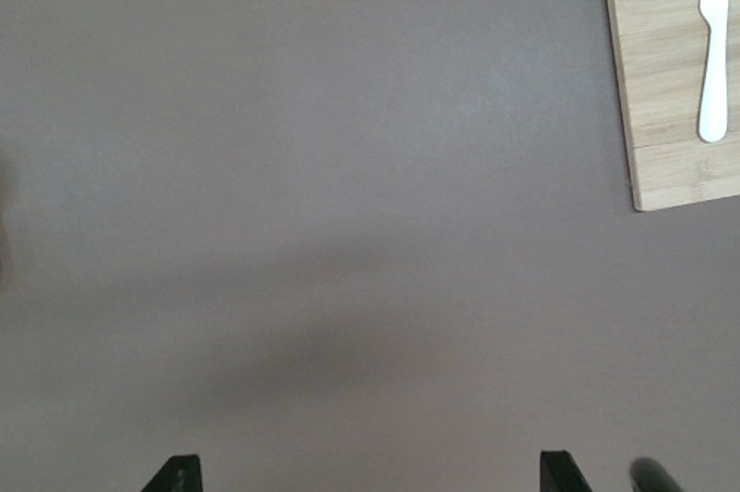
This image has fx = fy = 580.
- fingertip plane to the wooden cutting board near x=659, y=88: 0.333 metres
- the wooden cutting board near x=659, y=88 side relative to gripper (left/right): Right
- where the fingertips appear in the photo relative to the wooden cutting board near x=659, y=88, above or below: Below
